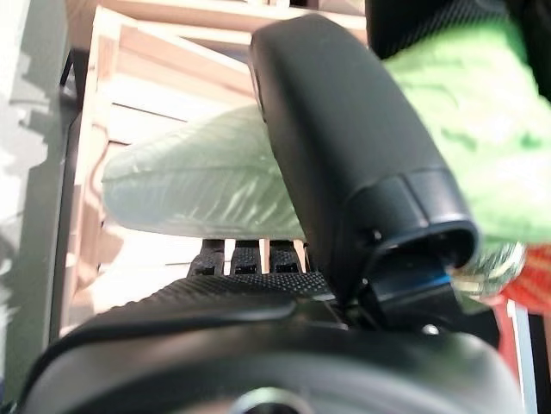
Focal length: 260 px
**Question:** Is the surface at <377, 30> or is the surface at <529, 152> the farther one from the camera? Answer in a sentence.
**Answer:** The surface at <377, 30> is further.

